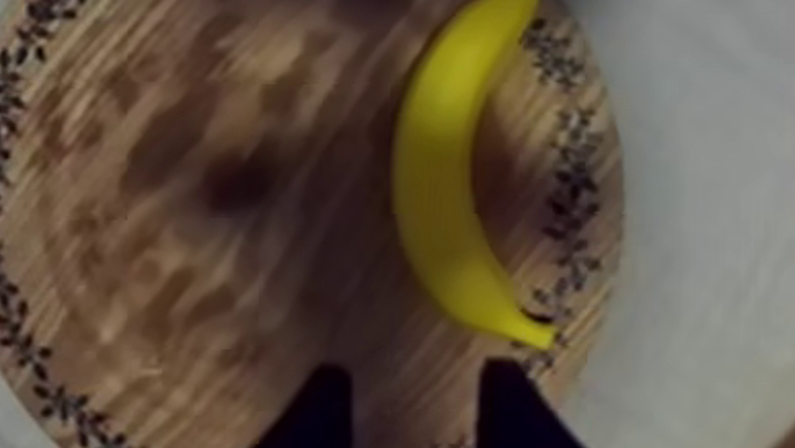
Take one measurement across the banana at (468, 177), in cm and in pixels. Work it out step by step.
True span ~ 12.4 cm
Endpoints: (461, 11), (476, 327)
Apparent span = sqrt((476 - 461)**2 + (327 - 11)**2) = 316 px
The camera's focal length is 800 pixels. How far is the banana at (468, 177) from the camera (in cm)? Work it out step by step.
Distance from the camera = focal length * true span / apparent span = 800 * 12.4 / 316 = 31.4 cm
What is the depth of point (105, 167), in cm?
33.4
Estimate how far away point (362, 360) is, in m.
0.341
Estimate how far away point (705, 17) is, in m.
0.339
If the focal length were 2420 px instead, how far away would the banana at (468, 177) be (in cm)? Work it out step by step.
Distance from the camera = focal length * true span / apparent span = 2420 * 12.4 / 316 = 95.0 cm
